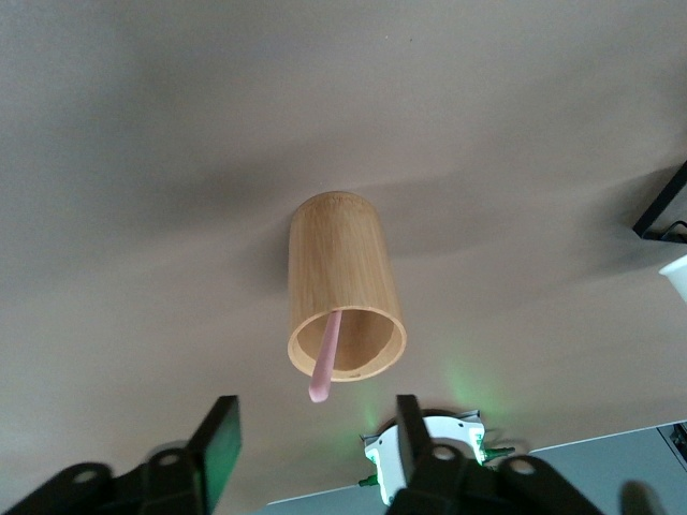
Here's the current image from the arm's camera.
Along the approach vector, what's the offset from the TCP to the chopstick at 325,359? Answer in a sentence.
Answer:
For the fingertips to be even with the chopstick at 325,359, the arm must advance 2.5 cm.
